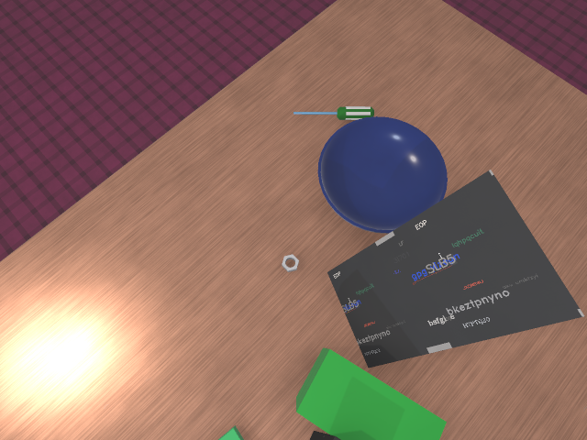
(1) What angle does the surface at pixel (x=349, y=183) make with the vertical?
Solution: 90°
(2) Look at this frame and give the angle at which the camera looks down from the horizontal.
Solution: 71°
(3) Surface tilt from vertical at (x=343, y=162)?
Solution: 60°
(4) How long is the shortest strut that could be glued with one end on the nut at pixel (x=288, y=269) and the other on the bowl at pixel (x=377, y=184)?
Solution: 63 mm
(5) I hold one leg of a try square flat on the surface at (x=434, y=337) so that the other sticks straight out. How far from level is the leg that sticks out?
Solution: 32°
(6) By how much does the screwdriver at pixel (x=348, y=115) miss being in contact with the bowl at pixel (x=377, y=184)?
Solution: 23 mm
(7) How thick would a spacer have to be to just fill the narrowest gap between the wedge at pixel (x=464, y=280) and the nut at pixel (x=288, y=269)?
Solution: 32 mm
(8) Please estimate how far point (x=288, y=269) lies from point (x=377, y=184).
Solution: 142 mm
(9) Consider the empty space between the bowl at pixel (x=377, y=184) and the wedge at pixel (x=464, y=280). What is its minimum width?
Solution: 4 mm
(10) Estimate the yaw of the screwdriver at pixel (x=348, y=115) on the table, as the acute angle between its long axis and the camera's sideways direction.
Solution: 1°
